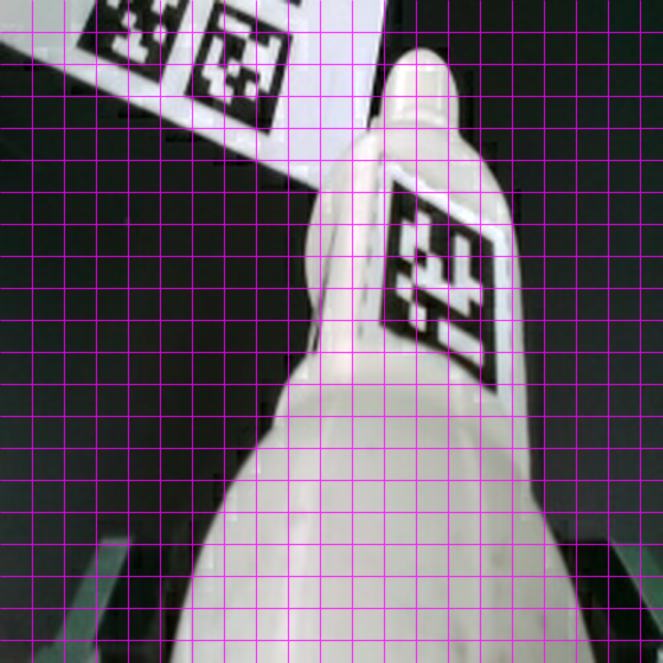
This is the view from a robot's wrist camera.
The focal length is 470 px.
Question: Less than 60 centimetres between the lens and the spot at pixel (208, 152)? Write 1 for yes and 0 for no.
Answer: 1

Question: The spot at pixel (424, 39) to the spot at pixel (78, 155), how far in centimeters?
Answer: 19.6 centimetres.

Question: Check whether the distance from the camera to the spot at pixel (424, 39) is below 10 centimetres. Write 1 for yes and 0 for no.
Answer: 0

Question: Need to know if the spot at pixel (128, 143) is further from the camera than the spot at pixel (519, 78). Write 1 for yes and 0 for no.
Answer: 0

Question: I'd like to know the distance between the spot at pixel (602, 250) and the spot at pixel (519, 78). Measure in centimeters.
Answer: 7.7 centimetres.

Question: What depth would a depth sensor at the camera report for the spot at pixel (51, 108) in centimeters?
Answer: 23.7 centimetres.

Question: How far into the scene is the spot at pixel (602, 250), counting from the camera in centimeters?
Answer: 25.6 centimetres.

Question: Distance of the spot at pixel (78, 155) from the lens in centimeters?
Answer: 23.1 centimetres.

